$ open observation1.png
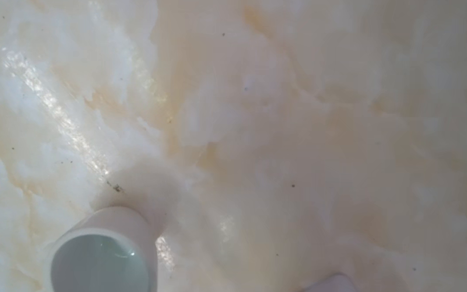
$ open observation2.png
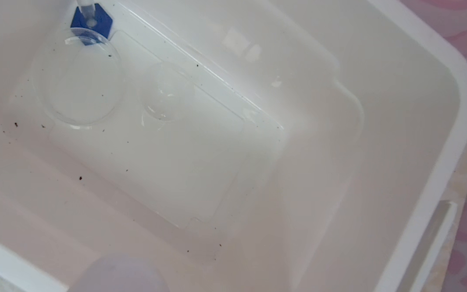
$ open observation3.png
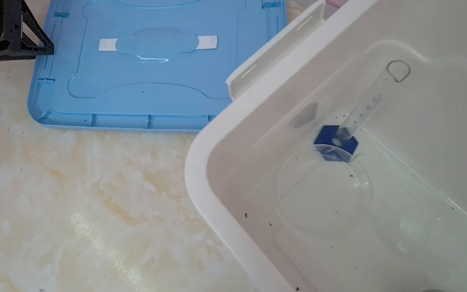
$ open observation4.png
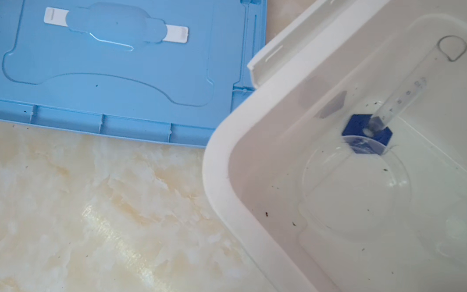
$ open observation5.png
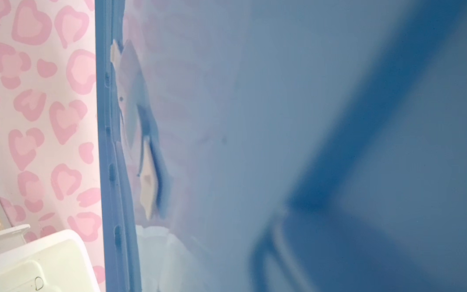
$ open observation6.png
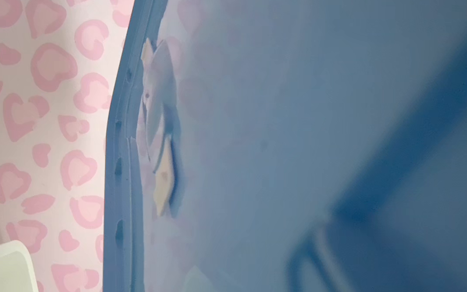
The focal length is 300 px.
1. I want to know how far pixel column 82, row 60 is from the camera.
44.2 cm or so.
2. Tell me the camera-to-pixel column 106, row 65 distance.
45.4 cm, roughly.
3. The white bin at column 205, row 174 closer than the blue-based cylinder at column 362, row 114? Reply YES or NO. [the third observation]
YES
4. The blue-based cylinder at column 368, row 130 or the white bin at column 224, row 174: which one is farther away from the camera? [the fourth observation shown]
It's the blue-based cylinder.
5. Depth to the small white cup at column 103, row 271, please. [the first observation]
Roughly 12.2 cm from the viewpoint.
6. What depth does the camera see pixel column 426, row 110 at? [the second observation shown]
Around 23.0 cm.
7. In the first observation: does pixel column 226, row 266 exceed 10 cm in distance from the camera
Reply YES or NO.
YES
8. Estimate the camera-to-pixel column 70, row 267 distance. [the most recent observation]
Roughly 45.7 cm from the viewpoint.
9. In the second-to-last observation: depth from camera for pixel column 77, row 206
Looks like 50.0 cm.
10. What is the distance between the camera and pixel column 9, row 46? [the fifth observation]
Around 45.5 cm.
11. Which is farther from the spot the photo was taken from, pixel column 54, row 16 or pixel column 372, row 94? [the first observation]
Pixel column 372, row 94 is the more distant one.
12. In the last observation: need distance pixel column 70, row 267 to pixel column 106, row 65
Estimated: 32.9 cm.
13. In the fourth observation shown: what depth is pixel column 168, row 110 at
I'd say 31.0 cm.
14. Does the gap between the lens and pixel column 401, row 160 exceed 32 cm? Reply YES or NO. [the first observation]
NO
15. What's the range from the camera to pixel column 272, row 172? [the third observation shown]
Looks like 34.9 cm.
